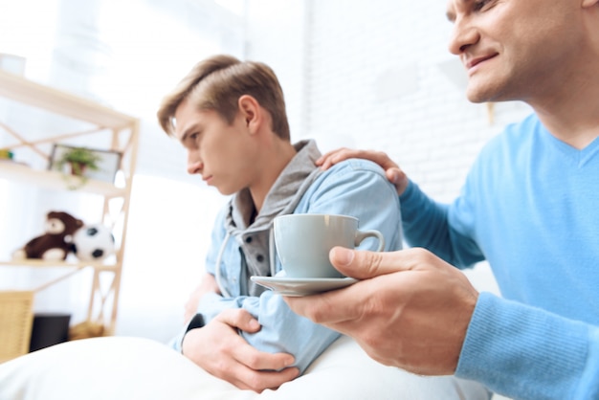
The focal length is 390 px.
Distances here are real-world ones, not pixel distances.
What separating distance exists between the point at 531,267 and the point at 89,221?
2.06m

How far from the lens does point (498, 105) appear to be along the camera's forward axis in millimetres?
2117

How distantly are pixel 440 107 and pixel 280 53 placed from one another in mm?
1576

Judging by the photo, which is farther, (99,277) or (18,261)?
(99,277)

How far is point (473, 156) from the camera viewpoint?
220 centimetres

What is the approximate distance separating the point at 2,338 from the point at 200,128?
1167 millimetres

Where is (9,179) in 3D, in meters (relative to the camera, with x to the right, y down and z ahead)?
(-1.31, -0.09, 1.76)

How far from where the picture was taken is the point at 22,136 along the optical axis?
6.28 feet

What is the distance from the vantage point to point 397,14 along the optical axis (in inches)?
106

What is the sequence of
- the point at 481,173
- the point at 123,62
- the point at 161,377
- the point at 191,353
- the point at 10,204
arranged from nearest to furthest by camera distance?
1. the point at 161,377
2. the point at 191,353
3. the point at 481,173
4. the point at 10,204
5. the point at 123,62

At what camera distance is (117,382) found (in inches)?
21.0

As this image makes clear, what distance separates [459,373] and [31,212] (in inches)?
82.9

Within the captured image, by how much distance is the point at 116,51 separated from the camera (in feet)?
7.86

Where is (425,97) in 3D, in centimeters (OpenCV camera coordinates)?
(78, -64, 244)

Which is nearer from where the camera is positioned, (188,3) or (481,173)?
(481,173)

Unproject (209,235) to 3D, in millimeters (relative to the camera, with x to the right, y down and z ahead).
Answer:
(-625, 248, 2711)

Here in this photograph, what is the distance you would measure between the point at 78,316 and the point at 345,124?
205 centimetres

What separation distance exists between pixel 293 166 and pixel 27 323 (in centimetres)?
131

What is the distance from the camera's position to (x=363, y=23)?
2.89 m

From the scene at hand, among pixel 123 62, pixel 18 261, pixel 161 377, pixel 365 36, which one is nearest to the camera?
pixel 161 377

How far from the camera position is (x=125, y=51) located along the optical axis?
2.45 meters

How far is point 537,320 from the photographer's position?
41 centimetres

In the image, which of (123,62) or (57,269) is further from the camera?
(123,62)
